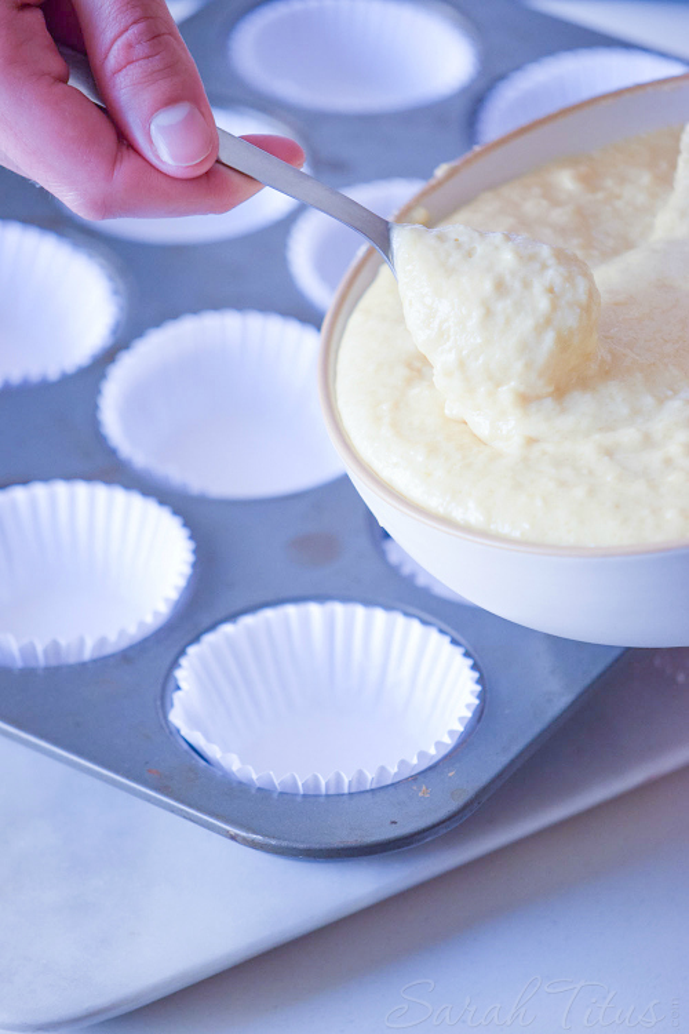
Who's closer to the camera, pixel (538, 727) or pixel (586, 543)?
pixel (586, 543)
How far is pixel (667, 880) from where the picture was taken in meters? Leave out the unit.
0.376
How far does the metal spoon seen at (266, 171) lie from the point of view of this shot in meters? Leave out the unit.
0.373
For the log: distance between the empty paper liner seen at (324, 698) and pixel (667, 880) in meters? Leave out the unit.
0.093
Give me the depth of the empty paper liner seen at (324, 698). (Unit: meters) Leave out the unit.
0.418
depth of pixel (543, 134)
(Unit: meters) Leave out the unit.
0.428
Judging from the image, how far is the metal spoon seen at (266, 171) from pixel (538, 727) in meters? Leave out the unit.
0.136
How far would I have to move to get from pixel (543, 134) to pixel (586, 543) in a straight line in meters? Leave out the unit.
0.142
